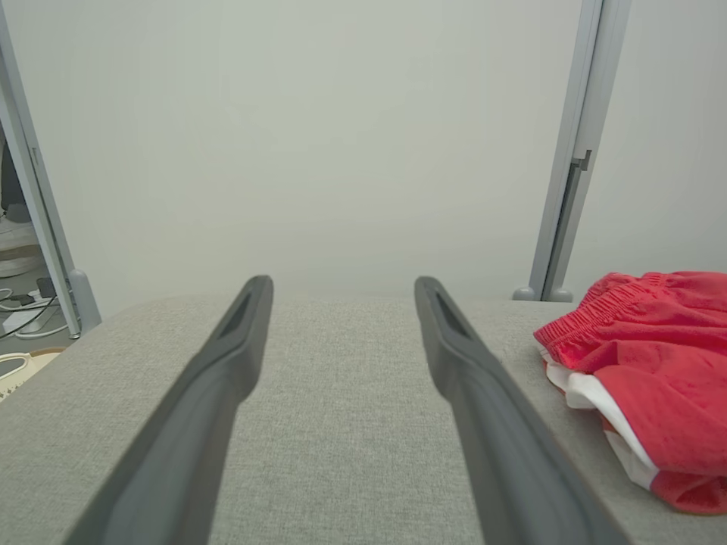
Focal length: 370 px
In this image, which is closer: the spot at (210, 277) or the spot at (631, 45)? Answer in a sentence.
Looking at the spot at (210, 277) and the spot at (631, 45), what sits nearer the lens is the spot at (631, 45).
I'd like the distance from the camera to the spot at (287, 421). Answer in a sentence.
Looking through the camera, the spot at (287, 421) is about 0.266 m away.
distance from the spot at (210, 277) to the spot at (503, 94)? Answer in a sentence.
Measured in 3D, the distance from the spot at (210, 277) to the spot at (503, 94) is 0.654 m.
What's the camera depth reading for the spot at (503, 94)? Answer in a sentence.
The spot at (503, 94) sits 0.588 m from the camera.
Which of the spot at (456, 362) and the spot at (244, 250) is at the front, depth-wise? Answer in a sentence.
Looking at the spot at (456, 362) and the spot at (244, 250), what sits nearer the lens is the spot at (456, 362).
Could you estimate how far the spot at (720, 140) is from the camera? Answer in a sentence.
The camera is separated from the spot at (720, 140) by 0.589 m.
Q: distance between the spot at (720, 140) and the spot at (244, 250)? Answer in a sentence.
The estimated distance from the spot at (244, 250) to the spot at (720, 140) is 0.860 m.
